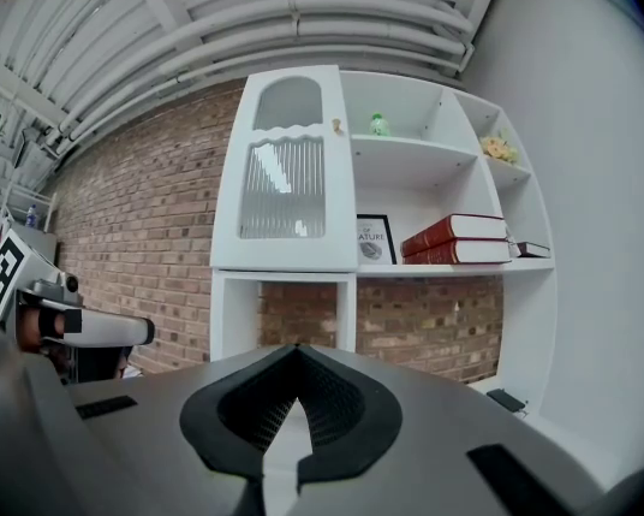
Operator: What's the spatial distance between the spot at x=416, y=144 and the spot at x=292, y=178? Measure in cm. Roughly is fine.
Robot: 33
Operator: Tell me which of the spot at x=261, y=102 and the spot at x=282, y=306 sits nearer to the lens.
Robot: spot at x=261, y=102
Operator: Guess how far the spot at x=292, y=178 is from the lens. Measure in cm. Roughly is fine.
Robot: 37
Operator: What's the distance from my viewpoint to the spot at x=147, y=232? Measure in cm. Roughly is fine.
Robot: 66
